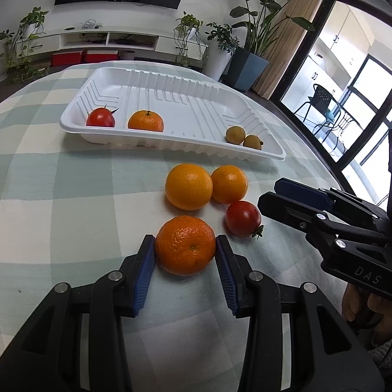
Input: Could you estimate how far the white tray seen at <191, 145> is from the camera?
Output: I'd estimate 7.7 inches.
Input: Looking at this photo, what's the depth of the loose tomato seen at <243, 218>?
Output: The loose tomato seen at <243, 218> sits about 6.2 inches away.
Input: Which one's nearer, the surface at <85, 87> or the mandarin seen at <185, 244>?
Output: The mandarin seen at <185, 244> is closest.
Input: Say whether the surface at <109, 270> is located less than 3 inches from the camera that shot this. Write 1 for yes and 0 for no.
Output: 0
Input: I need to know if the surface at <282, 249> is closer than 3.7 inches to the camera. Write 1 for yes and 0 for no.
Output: 0
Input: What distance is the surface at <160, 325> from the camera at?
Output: 4.1 inches.
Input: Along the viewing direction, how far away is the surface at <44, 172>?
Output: Close to 5.2 inches.
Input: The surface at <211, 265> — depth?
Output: 5.7 inches, roughly.
